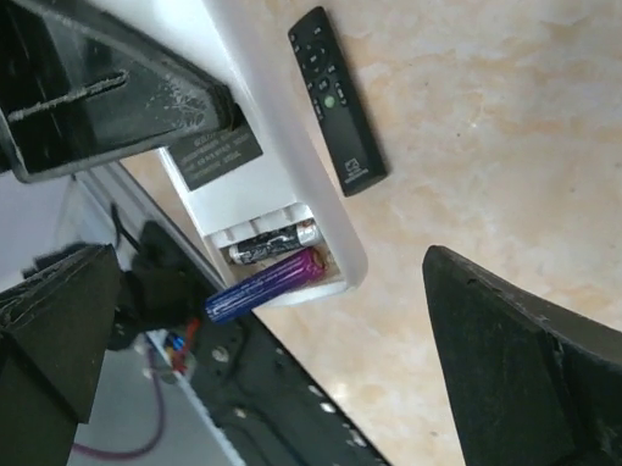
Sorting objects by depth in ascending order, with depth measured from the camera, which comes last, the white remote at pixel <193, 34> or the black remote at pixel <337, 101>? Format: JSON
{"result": "the black remote"}
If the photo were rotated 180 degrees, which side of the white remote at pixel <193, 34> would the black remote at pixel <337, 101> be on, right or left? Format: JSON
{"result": "left"}
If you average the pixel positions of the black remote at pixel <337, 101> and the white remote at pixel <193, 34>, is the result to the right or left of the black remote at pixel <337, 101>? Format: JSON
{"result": "left"}
